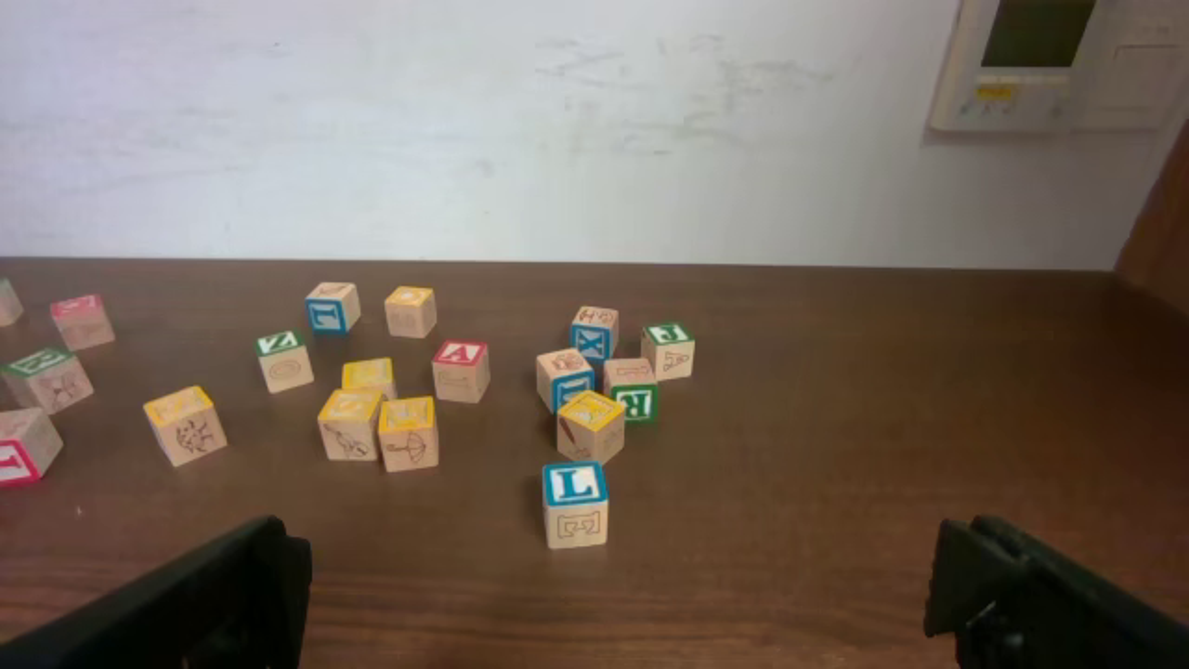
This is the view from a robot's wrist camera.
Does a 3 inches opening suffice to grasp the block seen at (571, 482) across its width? yes
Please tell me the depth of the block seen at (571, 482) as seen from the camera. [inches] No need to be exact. Depth: 12 inches.
